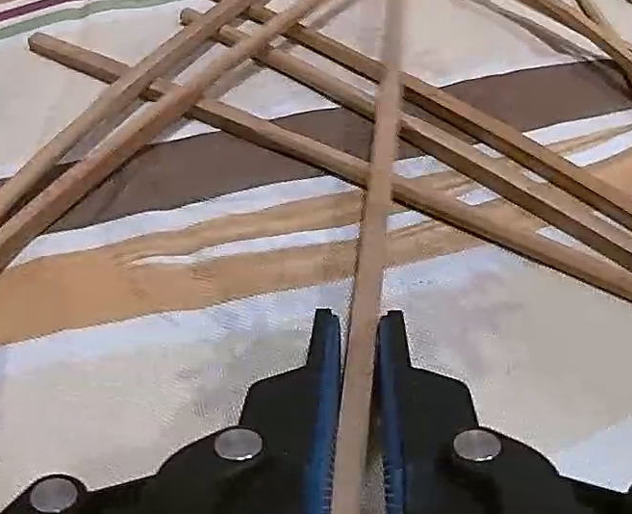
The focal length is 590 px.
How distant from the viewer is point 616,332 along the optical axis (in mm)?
133

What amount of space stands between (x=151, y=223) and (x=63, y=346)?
43 mm

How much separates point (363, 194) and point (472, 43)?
0.093m

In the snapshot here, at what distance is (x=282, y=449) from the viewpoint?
7.9 cm

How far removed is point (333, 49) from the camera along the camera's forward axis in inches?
8.09

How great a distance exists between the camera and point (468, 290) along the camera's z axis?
143mm

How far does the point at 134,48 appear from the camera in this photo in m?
0.213

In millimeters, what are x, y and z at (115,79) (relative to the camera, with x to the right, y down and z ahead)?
(-73, -62, 199)

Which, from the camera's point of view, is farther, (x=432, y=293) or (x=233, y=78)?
(x=233, y=78)

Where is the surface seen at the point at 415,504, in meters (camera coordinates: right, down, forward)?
(0.012, 0.031, 0.068)

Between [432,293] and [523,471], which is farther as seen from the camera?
[432,293]

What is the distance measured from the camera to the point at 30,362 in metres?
0.132

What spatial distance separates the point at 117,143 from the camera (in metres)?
0.172

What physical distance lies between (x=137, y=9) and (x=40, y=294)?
14.8cm

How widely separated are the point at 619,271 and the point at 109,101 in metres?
0.162

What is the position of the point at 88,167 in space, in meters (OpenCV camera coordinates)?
(-0.068, -0.025, 0.166)

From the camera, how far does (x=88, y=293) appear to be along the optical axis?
14.5cm

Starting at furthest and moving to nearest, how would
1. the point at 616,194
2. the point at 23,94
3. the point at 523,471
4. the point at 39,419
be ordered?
the point at 23,94
the point at 616,194
the point at 39,419
the point at 523,471

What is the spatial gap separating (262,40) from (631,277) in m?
0.149

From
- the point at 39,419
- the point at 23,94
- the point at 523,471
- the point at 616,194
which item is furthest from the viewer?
the point at 23,94

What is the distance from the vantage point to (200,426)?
123 millimetres

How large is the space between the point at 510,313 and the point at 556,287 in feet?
0.052

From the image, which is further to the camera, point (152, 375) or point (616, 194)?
point (616, 194)
